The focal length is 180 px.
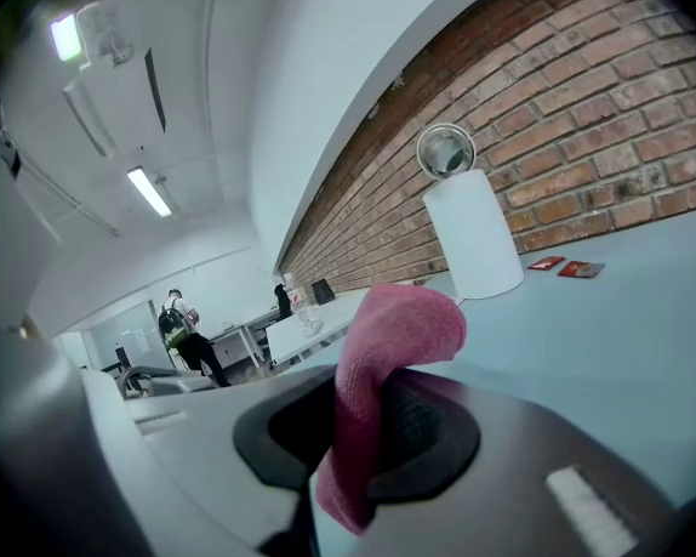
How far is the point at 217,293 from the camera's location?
317.7cm

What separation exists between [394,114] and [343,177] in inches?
16.70

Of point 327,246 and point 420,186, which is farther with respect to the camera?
point 327,246

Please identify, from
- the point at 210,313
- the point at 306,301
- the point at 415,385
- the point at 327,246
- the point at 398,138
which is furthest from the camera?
the point at 210,313

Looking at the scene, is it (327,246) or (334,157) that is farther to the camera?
(327,246)

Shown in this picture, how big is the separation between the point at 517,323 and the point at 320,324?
1.838 feet

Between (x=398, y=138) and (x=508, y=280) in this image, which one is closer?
(x=508, y=280)

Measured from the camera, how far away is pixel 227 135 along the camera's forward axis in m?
1.803

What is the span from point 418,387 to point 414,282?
0.712 meters

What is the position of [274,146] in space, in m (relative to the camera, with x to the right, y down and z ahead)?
(-0.584, -1.020, 1.196)

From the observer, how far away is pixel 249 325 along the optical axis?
3.249m

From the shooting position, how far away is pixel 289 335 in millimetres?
692

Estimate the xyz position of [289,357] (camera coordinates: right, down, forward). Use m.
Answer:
(-0.164, 0.218, 0.478)

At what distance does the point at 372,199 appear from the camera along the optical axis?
2.535 ft

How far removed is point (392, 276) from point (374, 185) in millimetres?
421

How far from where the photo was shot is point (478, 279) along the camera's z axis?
27.3 centimetres

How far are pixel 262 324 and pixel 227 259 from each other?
58.40 inches

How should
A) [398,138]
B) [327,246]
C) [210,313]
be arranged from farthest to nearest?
1. [210,313]
2. [327,246]
3. [398,138]

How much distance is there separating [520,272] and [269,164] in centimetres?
185.0

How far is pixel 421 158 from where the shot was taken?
0.360m

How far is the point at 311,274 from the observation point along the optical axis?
1888 mm

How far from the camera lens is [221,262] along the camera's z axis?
3.285 m

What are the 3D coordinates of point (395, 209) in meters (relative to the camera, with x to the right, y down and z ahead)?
(0.188, -0.276, 0.685)
